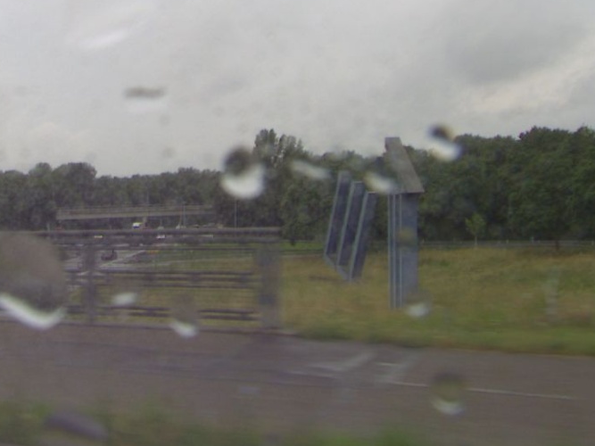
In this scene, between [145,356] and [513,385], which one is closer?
[513,385]

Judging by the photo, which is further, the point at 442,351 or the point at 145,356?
the point at 442,351

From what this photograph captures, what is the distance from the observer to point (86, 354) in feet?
26.6

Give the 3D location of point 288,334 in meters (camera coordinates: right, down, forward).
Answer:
(-0.13, 1.10, 9.11)

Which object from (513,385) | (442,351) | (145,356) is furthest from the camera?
(442,351)

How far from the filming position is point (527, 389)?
7272 mm

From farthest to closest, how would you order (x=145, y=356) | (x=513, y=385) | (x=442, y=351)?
1. (x=442, y=351)
2. (x=145, y=356)
3. (x=513, y=385)

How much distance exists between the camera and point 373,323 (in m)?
10.4

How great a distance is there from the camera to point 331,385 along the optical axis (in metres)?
7.14

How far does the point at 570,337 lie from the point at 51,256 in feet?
18.4

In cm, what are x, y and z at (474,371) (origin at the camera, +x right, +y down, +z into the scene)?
(139, 118, 776)

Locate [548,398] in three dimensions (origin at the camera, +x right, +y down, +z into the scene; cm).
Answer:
(173, 121, 687)

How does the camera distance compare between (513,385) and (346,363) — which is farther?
(346,363)

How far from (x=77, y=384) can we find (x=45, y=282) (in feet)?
12.4

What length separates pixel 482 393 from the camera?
22.9 ft

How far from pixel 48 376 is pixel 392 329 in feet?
12.1

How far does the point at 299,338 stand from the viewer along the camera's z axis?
9.08 meters

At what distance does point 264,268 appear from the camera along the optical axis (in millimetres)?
9451

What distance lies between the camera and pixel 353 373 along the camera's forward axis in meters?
7.52

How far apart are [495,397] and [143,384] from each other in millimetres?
2644

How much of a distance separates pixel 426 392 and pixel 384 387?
34cm

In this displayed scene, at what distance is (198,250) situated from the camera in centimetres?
986

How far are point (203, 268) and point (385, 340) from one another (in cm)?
208
